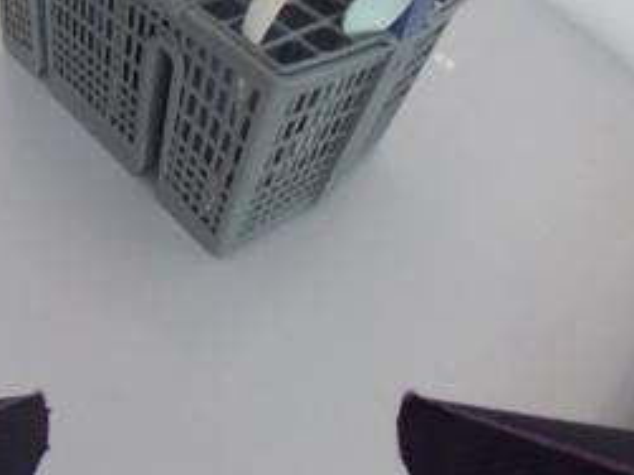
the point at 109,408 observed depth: 0.220 m
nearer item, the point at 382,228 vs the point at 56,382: The point at 56,382
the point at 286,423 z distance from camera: 0.242 m
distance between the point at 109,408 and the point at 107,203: 0.107 m
